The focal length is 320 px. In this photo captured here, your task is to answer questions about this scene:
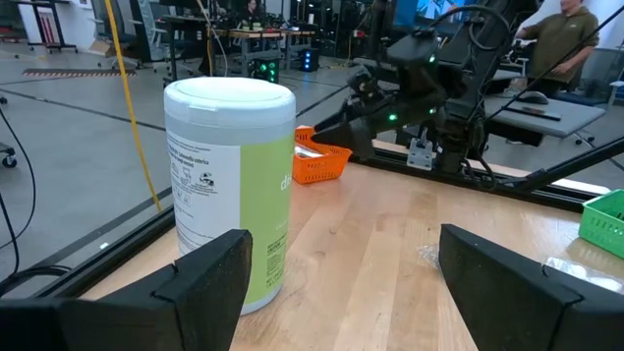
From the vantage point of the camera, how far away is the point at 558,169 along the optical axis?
567 mm

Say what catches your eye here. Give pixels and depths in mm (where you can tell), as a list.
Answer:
- person [568,39]
- tall pale-green canister [229,186]: 247 mm

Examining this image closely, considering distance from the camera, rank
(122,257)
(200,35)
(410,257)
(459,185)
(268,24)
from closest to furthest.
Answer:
1. (122,257)
2. (410,257)
3. (459,185)
4. (200,35)
5. (268,24)

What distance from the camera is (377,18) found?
120.5cm

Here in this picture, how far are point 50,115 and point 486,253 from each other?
4053mm

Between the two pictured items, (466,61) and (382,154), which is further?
(382,154)

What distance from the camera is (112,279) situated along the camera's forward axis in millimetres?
342

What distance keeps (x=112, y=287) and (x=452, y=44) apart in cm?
57.2

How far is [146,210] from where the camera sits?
6.139ft

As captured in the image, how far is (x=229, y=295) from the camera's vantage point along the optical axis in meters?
0.084

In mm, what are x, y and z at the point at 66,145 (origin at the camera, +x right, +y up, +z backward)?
(-1987, 246, -2571)

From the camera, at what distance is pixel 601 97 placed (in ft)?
12.232

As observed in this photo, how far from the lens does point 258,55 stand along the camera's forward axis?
171.31 inches

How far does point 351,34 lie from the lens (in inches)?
201.32

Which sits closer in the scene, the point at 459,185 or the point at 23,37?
the point at 459,185

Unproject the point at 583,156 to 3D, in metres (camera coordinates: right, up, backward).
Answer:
(0.473, 0.033, -0.545)

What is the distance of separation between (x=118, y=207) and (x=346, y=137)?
1.822 m

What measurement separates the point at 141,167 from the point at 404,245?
2.359 meters
